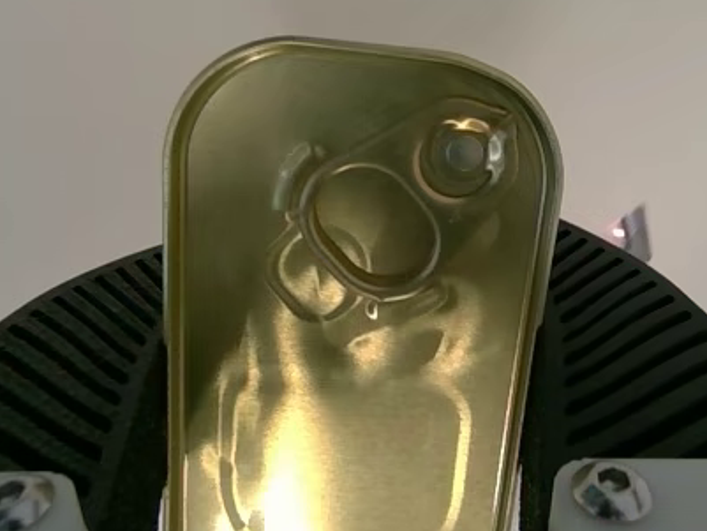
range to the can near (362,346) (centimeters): 10.2
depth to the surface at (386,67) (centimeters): 9.3
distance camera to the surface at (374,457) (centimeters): 10.6
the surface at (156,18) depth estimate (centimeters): 19.4
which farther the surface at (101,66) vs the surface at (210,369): surface at (101,66)
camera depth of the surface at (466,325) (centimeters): 10.0
